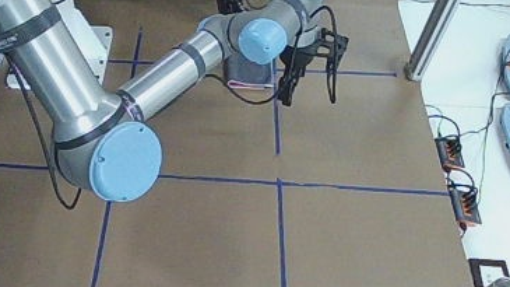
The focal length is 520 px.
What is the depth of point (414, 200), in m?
1.211
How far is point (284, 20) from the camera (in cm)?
90.4
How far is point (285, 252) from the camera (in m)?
1.130
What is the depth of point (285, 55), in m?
1.066
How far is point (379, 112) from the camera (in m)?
1.374
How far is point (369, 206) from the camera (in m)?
1.199
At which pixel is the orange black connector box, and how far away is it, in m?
(449, 147), 1.383 m
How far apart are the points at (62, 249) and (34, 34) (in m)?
0.593
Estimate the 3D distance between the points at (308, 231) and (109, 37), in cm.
82.4
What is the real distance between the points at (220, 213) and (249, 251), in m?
0.116
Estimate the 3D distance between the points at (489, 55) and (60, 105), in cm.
154.0
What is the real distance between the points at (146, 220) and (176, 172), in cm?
15.2
